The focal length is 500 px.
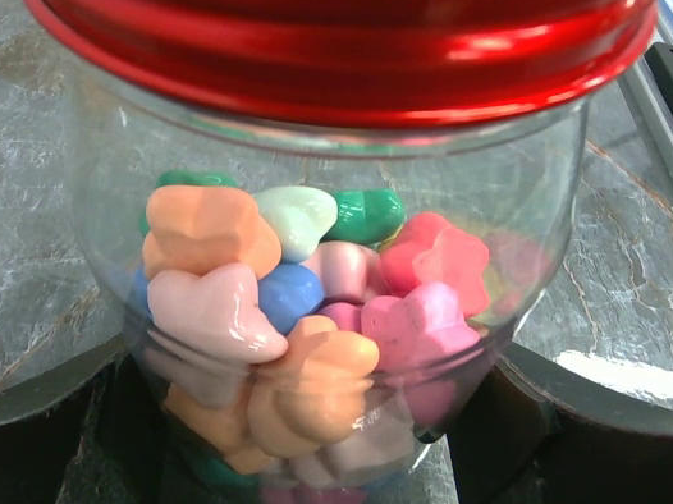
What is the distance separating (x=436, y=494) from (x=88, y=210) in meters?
0.143

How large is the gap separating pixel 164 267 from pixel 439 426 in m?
0.059

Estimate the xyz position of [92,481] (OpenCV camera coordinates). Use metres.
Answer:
(-0.042, 0.039, 0.084)

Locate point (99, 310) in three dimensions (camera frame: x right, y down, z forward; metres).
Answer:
(-0.072, 0.018, 0.149)

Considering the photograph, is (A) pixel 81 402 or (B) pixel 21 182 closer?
(A) pixel 81 402

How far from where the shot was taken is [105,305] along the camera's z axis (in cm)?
15.1

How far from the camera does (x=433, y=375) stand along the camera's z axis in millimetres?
82

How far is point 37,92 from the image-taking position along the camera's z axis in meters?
0.194

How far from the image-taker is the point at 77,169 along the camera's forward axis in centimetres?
17.6

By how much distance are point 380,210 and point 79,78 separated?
0.539 ft

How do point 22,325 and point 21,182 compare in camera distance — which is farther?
point 21,182

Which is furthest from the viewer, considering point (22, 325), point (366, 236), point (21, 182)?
point (21, 182)

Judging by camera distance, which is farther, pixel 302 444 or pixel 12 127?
pixel 12 127

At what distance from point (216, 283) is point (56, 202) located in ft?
0.391

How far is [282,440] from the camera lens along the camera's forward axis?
0.079m

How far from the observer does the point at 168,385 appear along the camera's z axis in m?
0.086

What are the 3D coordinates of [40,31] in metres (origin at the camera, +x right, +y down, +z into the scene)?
(-0.131, -0.098, 0.215)

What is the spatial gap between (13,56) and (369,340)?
20.9 cm

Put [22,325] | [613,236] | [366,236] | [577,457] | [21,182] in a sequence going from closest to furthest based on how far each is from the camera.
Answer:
1. [577,457]
2. [366,236]
3. [22,325]
4. [21,182]
5. [613,236]

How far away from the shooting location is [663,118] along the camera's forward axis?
301 millimetres

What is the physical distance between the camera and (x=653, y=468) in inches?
2.11

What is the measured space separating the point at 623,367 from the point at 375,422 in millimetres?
146

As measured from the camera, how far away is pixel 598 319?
199 millimetres
